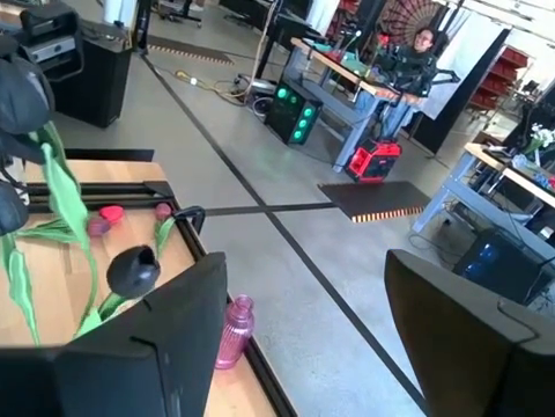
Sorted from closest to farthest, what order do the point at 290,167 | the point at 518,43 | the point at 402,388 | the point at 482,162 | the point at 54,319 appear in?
the point at 54,319, the point at 402,388, the point at 482,162, the point at 290,167, the point at 518,43

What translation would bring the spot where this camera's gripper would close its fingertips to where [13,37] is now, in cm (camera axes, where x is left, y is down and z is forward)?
(18.2, -13.1, 13.0)

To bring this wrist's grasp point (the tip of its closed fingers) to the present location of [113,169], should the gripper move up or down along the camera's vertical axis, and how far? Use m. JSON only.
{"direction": "up", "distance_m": 0.112}

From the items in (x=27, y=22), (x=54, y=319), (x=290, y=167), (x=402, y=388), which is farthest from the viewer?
(x=290, y=167)

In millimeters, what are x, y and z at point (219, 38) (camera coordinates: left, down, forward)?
(954, -2754, 6025)

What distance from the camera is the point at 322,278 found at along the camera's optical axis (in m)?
2.242

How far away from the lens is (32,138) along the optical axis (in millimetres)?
232

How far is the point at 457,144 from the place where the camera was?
18.139ft

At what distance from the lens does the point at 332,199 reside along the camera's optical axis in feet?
10.218

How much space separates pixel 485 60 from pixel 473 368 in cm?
548.7

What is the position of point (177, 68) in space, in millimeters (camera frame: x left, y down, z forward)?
(1153, -1603, 4251)

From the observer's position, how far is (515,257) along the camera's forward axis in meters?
2.472

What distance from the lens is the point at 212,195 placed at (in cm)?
250.0

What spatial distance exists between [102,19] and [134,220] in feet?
14.979

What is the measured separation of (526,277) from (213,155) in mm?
2317

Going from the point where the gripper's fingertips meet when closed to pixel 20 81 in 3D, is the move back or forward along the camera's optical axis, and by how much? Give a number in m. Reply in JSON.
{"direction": "forward", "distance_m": 0.107}

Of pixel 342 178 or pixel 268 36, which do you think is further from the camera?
pixel 268 36

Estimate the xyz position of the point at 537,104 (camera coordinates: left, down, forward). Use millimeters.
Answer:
(-1928, -770, 2829)

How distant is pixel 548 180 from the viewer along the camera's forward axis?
266.9 centimetres

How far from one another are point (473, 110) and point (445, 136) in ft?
2.433

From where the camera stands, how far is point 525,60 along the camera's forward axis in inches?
194.61

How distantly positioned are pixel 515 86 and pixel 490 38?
96.0 cm

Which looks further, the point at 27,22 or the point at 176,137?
the point at 176,137

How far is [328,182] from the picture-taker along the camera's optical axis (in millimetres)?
3363

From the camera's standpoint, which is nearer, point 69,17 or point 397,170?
point 69,17

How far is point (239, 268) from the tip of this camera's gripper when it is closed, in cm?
197.5

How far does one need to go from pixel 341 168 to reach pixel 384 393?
7.449 ft
